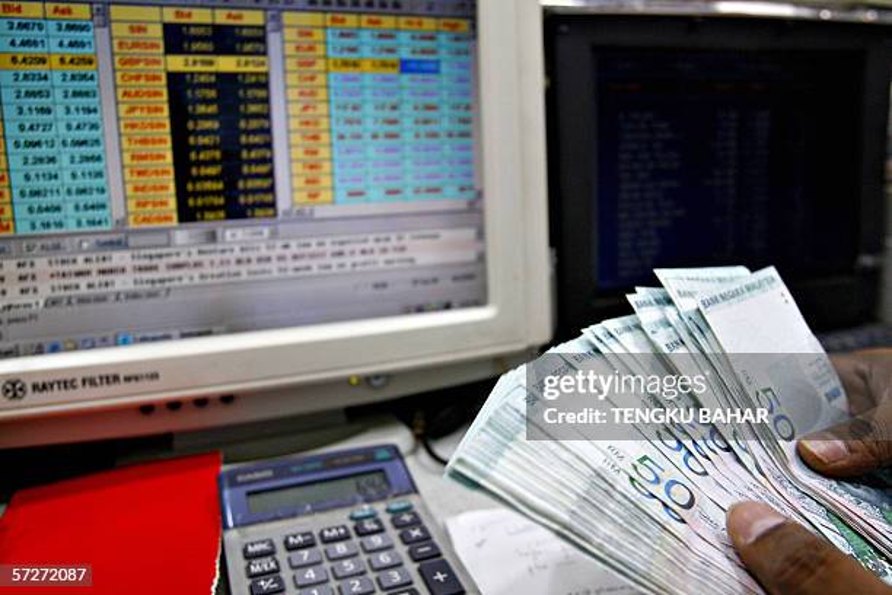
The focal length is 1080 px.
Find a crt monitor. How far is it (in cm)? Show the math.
Pixel: (717, 156)
Endpoints: (551, 145), (883, 168)
Apparent span = sqrt((883 - 551)^2 + (168 - 145)^2) = 333 px
Real span: about 35.0 cm
Distance from the camera = focal length * real span / apparent span = 1080 * 35.0 / 333 = 113.5 cm
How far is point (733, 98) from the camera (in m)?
1.130
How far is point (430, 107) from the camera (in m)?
0.988
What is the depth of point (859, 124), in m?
1.175
